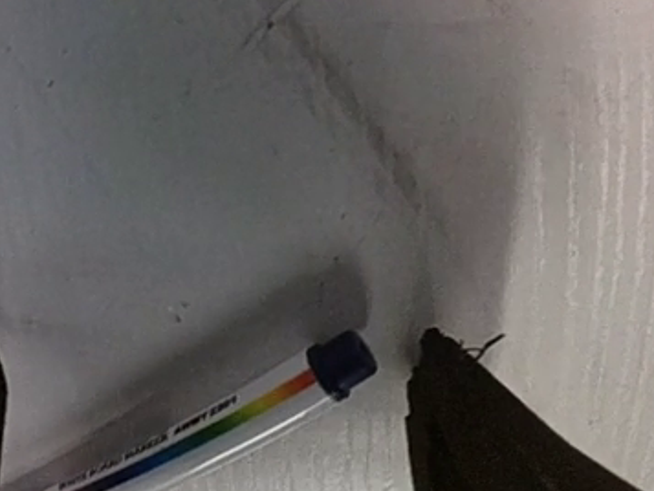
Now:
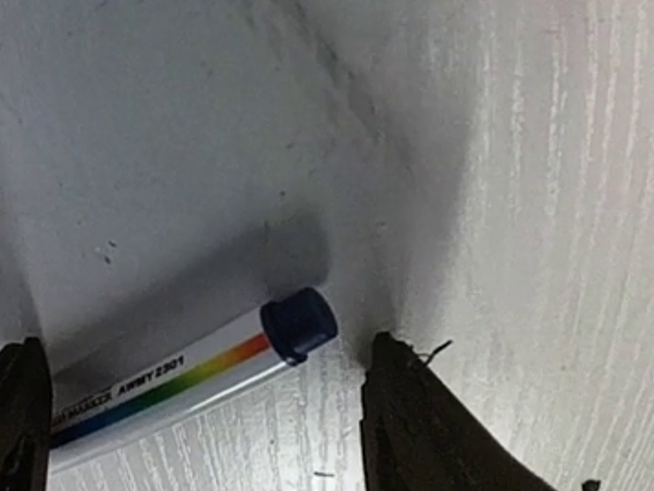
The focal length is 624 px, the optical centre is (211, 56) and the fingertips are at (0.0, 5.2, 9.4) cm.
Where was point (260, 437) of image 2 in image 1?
[307, 490]
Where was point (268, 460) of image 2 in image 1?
out of view
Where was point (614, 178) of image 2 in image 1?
[629, 240]
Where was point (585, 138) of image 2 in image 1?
[600, 204]
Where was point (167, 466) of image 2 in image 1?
out of view
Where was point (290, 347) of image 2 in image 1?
[334, 382]
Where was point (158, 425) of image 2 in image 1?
[210, 464]
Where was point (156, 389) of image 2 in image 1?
[210, 427]
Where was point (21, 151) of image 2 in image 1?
[106, 219]
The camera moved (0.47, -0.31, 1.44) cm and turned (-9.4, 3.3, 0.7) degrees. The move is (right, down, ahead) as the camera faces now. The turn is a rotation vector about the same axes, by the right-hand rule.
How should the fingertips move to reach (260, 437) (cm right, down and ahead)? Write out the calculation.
Match in image 1: (307, 490)
Lens distortion: too large to triangulate
Depth by eye ≈ 10.3 cm
Right of the camera ≈ 0.9 cm
Down from the camera ≈ 7.2 cm
From the fingertips = (right, down, depth) − fingertips = (0.9, 7.2, 10.3) − (0.0, 5.2, 9.4) = (0.9, 2.0, 0.9) cm
Is that point where the fingertips would close? no
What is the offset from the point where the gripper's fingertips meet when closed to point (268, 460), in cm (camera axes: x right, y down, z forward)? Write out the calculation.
Match in image 1: out of view, so can't triangulate
Depth by eye ≈ 10.5 cm
Right of the camera ≈ 1.1 cm
Down from the camera ≈ 8.0 cm
From the fingertips = (right, down, depth) − fingertips = (1.1, 8.0, 10.5) − (0.0, 5.2, 9.4) = (1.1, 2.8, 1.1) cm
Is that point where the fingertips would close? no
